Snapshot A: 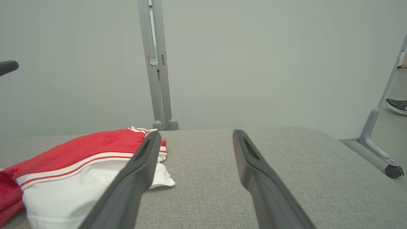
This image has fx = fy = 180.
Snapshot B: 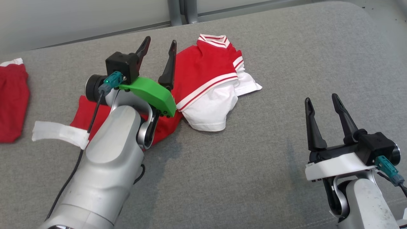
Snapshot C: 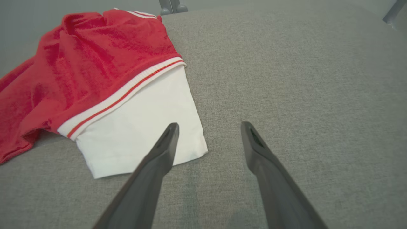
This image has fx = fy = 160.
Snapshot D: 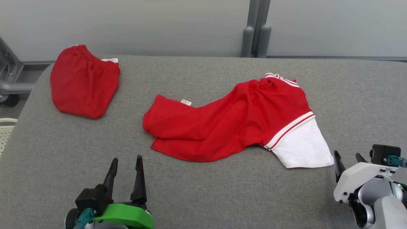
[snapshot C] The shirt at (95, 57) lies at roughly 190 mm from the camera.
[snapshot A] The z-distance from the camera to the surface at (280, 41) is 643 mm.
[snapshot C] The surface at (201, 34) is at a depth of 244 mm.
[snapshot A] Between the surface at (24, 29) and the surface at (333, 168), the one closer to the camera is the surface at (333, 168).
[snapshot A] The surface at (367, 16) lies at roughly 658 mm from the camera.
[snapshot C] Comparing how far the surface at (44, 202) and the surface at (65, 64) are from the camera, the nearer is the surface at (44, 202).
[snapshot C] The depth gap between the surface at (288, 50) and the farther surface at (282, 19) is 43 mm.
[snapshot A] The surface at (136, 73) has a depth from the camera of 631 mm.
